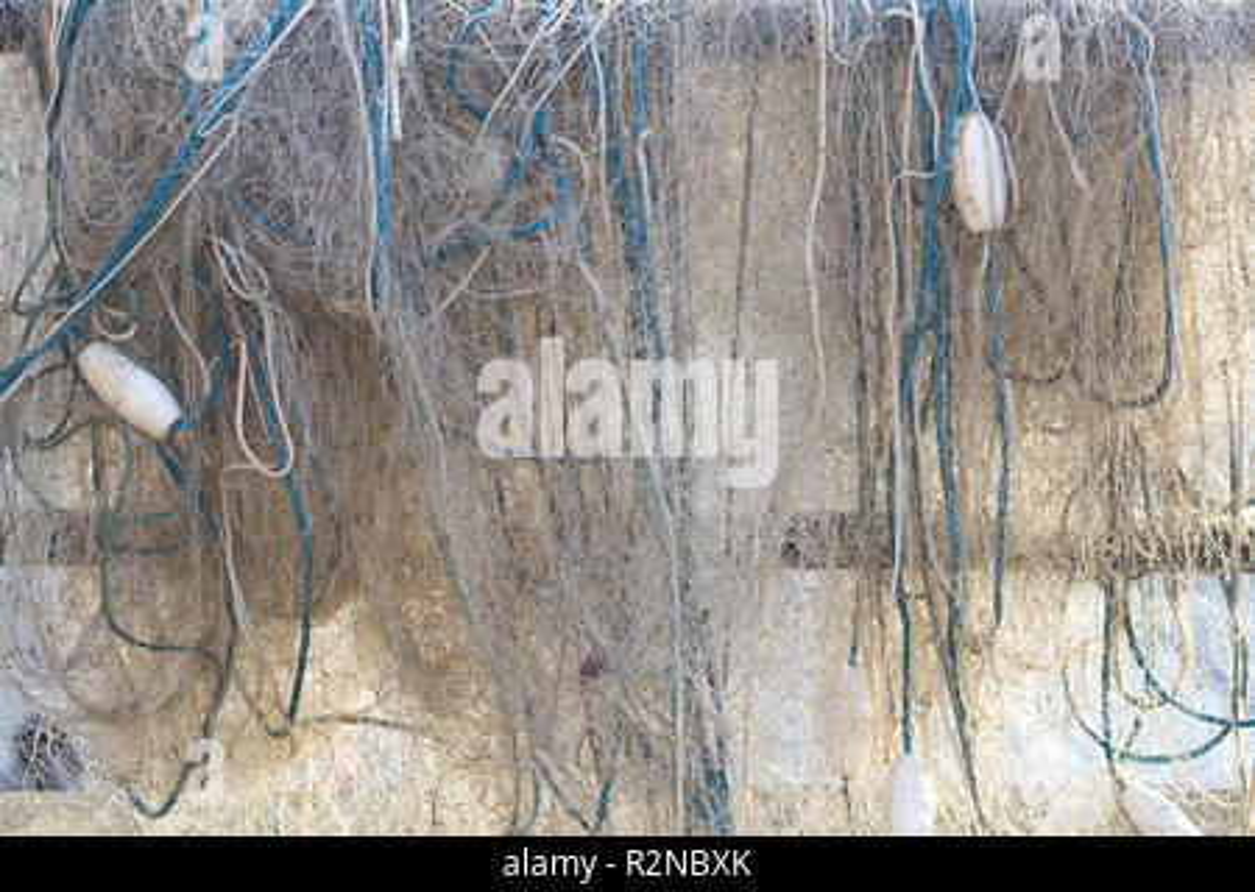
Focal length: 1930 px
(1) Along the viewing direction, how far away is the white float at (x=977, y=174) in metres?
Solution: 2.12 m.
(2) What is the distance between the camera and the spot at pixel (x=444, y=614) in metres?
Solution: 2.30 m.
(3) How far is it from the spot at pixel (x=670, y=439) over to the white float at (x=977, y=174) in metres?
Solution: 0.45 m.
